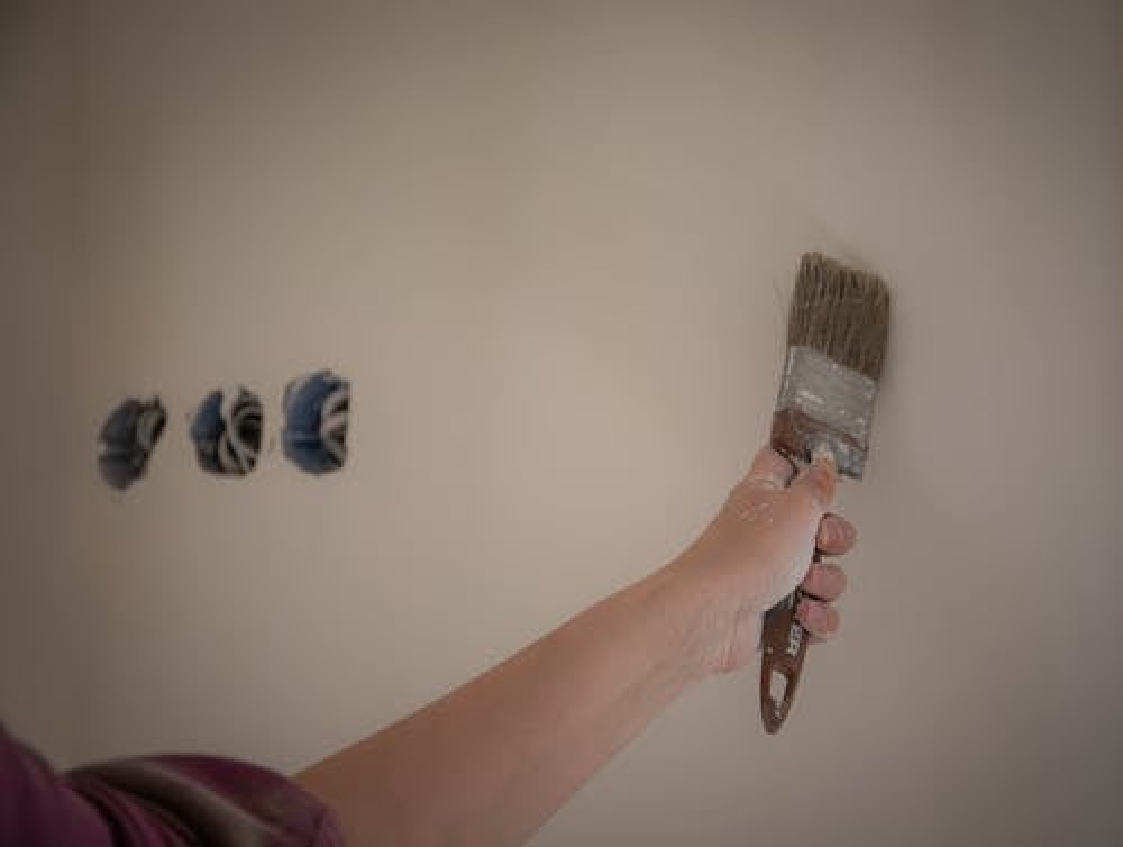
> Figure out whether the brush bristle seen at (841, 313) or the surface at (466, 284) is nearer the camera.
The brush bristle seen at (841, 313)
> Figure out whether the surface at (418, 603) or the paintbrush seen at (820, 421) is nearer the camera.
The paintbrush seen at (820, 421)
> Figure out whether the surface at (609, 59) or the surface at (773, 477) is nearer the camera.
The surface at (773, 477)
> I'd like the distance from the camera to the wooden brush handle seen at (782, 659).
0.552 m
